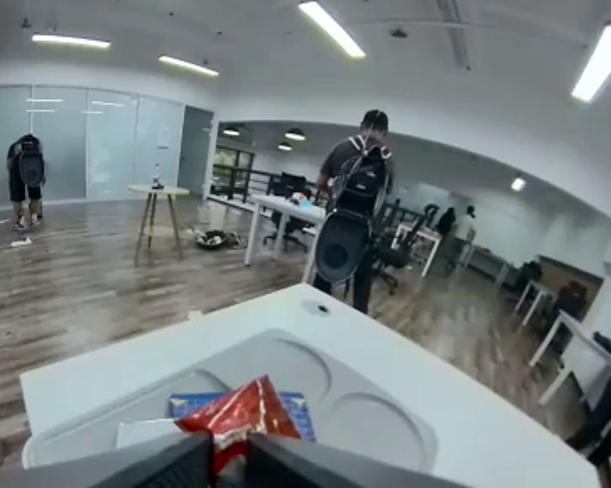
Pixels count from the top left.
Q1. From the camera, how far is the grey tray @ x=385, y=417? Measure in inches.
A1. The depth is 7.2 inches.

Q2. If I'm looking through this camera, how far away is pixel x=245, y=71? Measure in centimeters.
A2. It's about 515.5 centimeters away.

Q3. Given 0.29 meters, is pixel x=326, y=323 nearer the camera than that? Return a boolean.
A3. false

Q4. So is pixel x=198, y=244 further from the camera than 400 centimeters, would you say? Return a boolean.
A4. false

